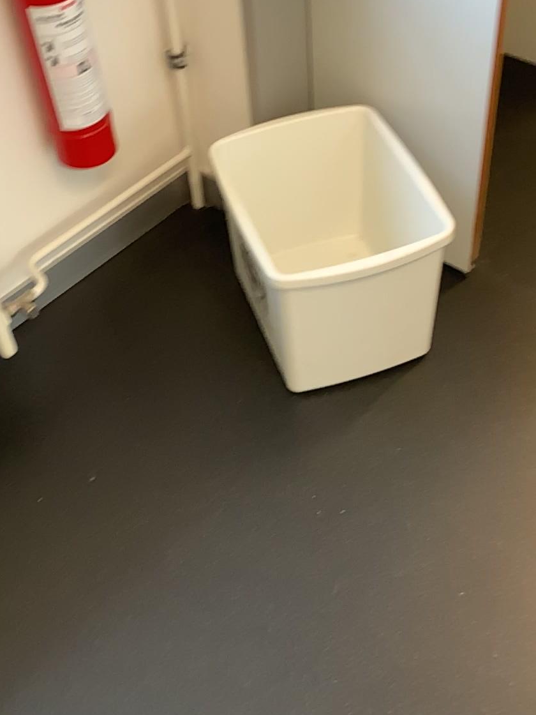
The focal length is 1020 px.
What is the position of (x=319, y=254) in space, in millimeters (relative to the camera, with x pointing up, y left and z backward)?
(198, -99, -1945)

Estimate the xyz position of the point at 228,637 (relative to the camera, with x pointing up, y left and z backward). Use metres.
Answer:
(-0.41, 0.06, -1.53)

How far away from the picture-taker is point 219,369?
187cm

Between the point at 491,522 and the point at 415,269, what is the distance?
43 cm

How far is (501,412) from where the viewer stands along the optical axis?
1.78 meters

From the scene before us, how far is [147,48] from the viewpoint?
190cm

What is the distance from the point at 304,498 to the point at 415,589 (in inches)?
9.2

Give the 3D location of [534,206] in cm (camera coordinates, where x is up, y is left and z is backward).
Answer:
(32, -56, -212)

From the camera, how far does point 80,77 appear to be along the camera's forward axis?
5.46 ft

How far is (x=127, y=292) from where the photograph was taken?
2.03 m

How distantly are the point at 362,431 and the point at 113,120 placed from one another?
77 centimetres

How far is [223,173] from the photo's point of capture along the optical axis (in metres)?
1.84

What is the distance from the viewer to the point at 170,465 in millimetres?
1744

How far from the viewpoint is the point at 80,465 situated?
175cm

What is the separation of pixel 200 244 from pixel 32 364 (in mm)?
445

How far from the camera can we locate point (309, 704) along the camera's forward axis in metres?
1.46

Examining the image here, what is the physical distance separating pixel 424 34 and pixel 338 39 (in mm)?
202
